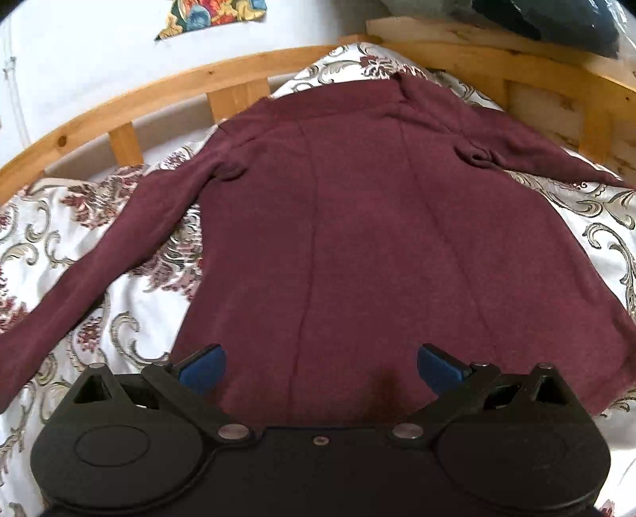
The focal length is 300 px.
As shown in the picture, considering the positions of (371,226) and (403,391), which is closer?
(403,391)

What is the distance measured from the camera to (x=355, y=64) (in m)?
0.394

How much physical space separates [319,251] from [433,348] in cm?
13.9

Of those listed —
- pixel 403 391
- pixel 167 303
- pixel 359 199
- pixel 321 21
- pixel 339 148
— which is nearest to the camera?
pixel 403 391

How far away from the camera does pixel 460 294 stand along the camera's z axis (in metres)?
0.193

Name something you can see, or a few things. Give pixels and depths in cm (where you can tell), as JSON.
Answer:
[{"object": "patterned bedspread", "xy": [60, 222]}, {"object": "wooden bed rail", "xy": [167, 85], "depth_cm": 37.4}]

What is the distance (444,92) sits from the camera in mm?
350

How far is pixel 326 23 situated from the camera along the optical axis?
1.642 ft

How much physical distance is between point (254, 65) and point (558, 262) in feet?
1.798

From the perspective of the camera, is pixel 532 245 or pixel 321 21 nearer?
pixel 532 245

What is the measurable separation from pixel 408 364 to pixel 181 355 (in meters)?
0.163

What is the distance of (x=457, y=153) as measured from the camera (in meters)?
0.319

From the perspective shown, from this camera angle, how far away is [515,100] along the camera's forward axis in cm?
35.5

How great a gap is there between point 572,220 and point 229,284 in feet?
1.062

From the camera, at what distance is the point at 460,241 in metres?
0.229

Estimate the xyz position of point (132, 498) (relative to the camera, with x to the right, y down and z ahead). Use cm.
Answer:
(-3.4, 4.0, 3.3)

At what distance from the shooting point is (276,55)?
1.453ft

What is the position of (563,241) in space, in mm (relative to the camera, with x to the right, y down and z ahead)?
(215, -30, 199)
